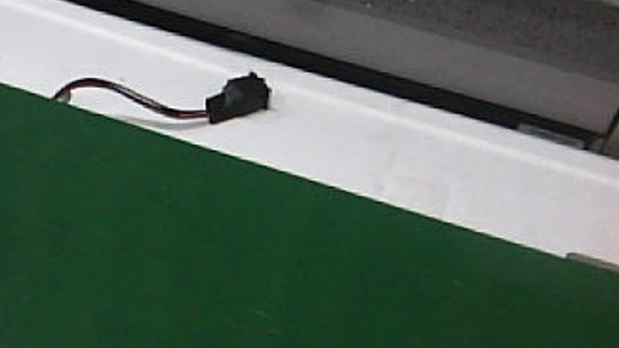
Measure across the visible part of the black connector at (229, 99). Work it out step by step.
Real span ~ 4.0 cm
Endpoints: (206, 106), (268, 88)
Span in the image = sqrt((268 - 206)**2 + (106 - 88)**2) = 65 px
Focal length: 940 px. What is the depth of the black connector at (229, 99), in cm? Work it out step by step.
Depth = focal length * real span / span in the image = 940 * 4.0 / 65 = 57.8 cm
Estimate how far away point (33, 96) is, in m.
0.438
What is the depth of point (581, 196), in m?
0.518
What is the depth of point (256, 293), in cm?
36.9
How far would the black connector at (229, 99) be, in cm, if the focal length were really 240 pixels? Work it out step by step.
Depth = focal length * real span / span in the image = 240 * 4.0 / 65 = 14.8 cm
